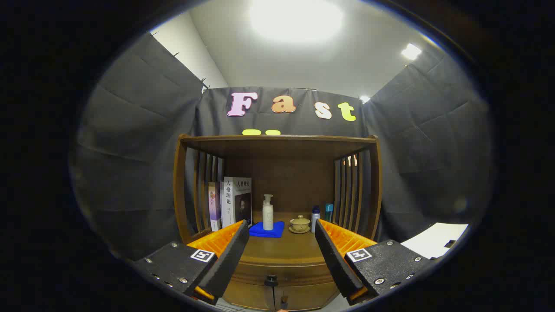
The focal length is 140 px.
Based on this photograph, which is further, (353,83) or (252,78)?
(252,78)

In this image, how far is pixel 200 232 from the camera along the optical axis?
0.380 m

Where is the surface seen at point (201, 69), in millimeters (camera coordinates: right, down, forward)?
(-1269, -1683, 1516)

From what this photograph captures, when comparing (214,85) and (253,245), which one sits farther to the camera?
(214,85)

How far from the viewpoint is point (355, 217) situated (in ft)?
1.292

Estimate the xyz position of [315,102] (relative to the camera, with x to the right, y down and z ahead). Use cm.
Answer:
(35.2, -69.7, 129.9)

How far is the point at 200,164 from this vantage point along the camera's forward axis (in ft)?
1.507

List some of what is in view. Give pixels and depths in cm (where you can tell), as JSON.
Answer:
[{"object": "lidded ceramic cup", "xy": [300, 224], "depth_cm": 48.8}, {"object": "white pump bottle", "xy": [268, 212], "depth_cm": 52.1}, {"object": "folded blue cloth", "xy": [266, 229], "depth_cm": 50.1}, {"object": "drawer", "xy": [249, 292]}]

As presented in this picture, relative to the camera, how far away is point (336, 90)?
2.452m

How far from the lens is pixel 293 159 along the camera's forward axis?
2.165 feet

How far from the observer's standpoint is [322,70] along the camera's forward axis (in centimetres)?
201.7

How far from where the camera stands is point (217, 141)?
34.7 cm

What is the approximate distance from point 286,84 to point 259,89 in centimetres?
164.0

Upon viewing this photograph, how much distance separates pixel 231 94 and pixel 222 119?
0.361 m

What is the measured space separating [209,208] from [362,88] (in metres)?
3.224

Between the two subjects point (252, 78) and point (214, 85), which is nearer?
point (214, 85)

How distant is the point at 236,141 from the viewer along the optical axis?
34.6cm

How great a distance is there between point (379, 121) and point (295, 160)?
3.668ft
